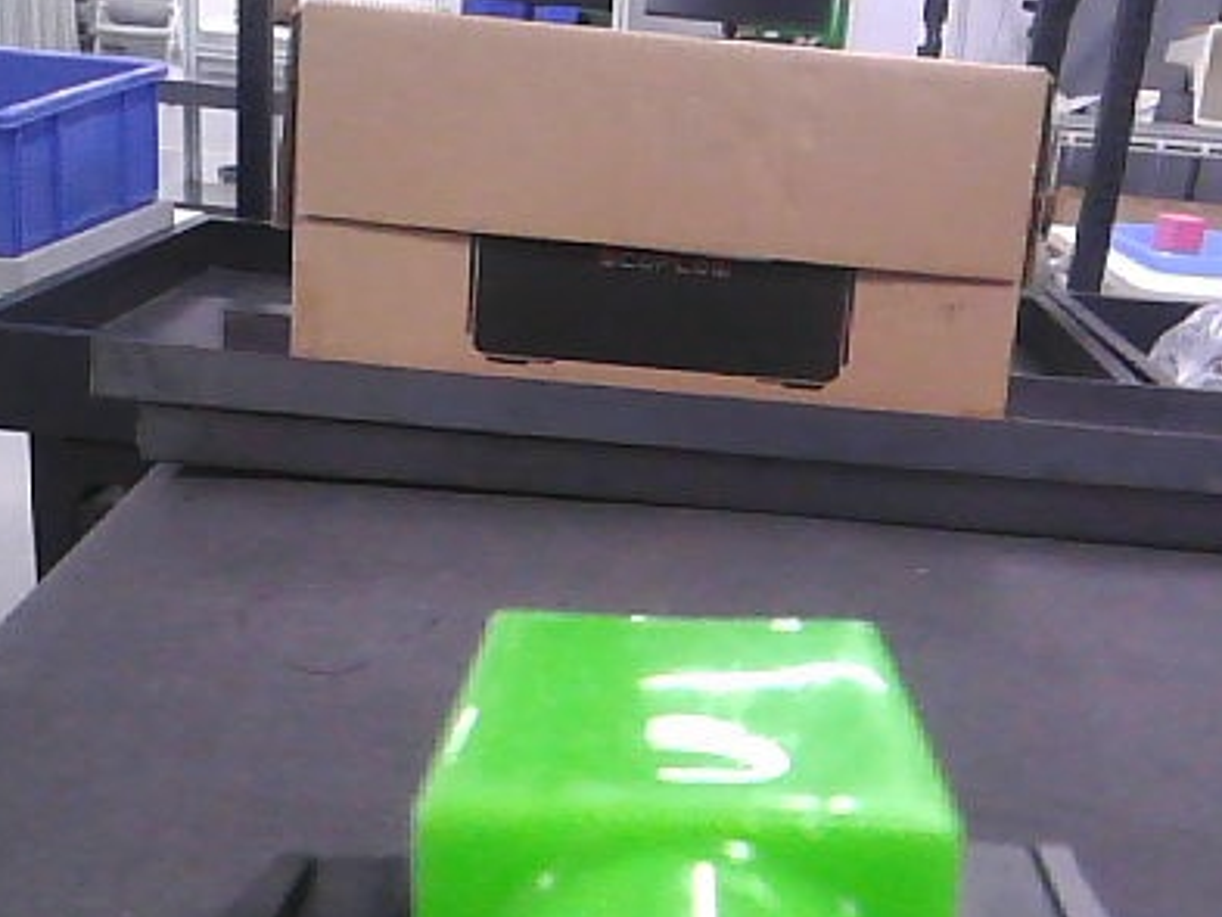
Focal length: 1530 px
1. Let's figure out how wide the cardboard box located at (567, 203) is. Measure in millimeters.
About 210 millimetres
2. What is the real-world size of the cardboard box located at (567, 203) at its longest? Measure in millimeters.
About 447 millimetres
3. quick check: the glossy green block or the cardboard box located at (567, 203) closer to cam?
The glossy green block
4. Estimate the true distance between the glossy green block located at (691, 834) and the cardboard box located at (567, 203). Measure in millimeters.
About 878 millimetres
